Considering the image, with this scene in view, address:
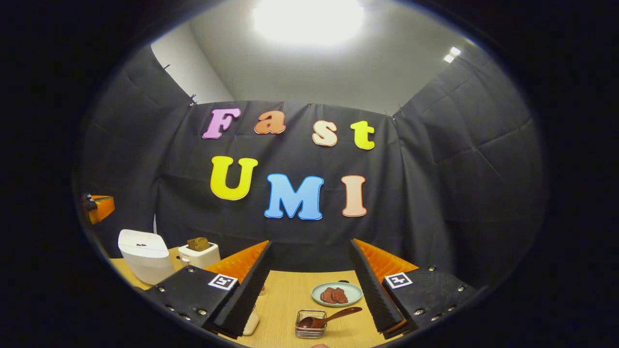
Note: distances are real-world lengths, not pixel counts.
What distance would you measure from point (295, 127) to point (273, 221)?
2.475ft

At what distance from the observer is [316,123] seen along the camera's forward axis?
3.720 feet

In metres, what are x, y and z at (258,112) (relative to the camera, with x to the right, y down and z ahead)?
(-0.405, -0.555, 1.062)

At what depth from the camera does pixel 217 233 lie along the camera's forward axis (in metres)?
0.829

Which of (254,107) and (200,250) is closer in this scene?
(200,250)

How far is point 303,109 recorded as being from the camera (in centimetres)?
112.5

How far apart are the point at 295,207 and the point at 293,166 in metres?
0.296

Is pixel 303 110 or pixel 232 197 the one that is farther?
pixel 303 110

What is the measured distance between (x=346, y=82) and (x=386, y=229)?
221.8cm

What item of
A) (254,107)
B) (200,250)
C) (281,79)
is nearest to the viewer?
(200,250)

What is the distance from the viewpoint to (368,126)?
119.6cm

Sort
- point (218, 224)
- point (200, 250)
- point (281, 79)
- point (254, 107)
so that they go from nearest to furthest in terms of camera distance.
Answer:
point (200, 250) < point (218, 224) < point (254, 107) < point (281, 79)

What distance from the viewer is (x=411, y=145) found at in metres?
1.009

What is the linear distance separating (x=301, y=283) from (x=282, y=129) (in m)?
1.102

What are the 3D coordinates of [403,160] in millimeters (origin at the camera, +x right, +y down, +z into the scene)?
(724, -139, 1068)

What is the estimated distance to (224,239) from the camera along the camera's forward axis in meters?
0.828

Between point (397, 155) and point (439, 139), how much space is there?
0.417 m

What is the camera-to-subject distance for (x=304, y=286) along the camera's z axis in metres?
0.543

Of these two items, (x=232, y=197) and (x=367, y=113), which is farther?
(x=367, y=113)

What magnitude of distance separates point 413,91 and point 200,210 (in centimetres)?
289.6

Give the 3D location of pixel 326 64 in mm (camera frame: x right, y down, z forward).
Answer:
(215, -1749, 1605)

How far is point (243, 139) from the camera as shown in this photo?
1.001 meters

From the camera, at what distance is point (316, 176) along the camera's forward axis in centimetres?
102.0
